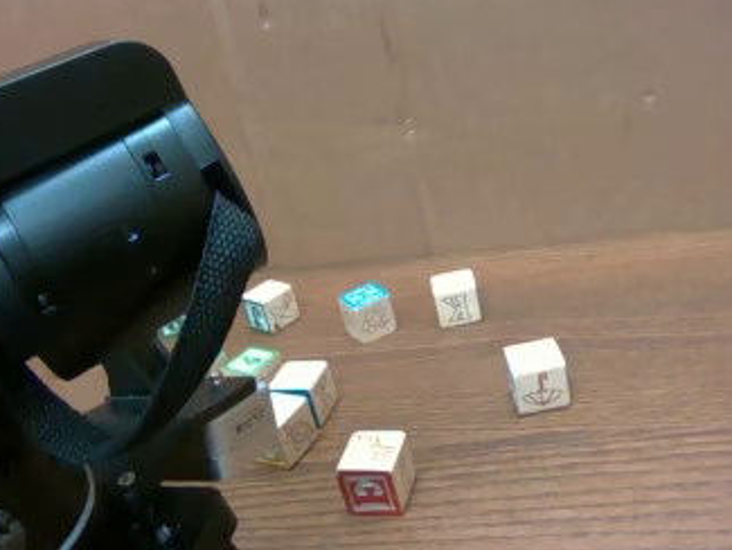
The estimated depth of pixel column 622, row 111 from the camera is 55.9 cm.
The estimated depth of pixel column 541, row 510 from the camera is 34.5 cm.
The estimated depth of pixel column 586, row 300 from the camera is 51.9 cm.
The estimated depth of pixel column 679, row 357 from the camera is 43.0 cm.
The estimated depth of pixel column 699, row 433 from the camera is 36.6 cm.
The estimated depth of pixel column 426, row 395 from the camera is 45.9 cm.
